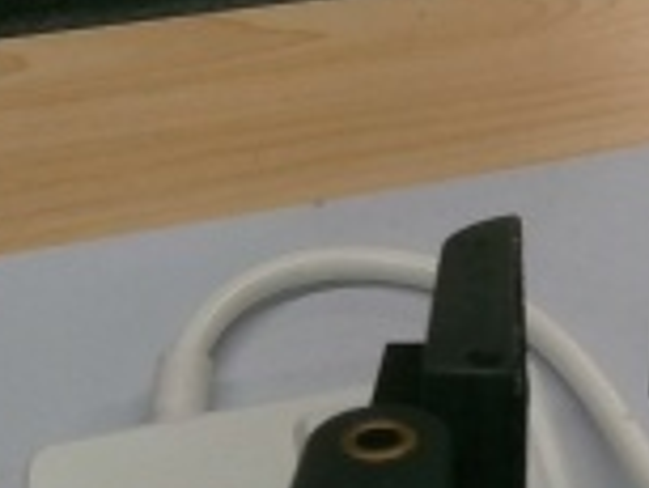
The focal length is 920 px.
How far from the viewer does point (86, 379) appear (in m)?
0.197

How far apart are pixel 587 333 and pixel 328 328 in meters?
0.055

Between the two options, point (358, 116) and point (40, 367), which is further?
point (358, 116)

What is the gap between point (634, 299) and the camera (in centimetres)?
19.7

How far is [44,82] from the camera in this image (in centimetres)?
28.0

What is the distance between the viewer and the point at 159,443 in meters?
0.159

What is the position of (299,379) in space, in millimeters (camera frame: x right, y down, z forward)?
(-4, 28, 192)

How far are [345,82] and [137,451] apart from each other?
0.145 metres

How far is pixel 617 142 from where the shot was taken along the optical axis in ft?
0.827

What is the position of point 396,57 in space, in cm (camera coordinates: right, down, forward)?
(2.2, -5.6, 27.8)

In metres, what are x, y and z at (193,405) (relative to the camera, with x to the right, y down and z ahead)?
(-0.024, 0.030, 0.181)

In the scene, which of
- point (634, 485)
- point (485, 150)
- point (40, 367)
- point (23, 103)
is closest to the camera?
point (634, 485)

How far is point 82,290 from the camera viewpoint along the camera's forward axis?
0.210 metres

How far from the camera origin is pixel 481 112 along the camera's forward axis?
0.862ft

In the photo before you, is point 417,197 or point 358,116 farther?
point 358,116

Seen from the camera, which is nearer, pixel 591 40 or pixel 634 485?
pixel 634 485

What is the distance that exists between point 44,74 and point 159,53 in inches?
1.26

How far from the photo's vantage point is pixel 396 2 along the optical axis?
0.959 ft

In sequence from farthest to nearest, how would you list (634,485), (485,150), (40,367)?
(485,150) > (40,367) > (634,485)

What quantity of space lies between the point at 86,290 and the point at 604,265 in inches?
4.47

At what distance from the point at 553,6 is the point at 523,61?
29 millimetres

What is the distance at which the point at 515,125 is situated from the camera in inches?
10.19

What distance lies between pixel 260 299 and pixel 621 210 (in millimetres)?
86
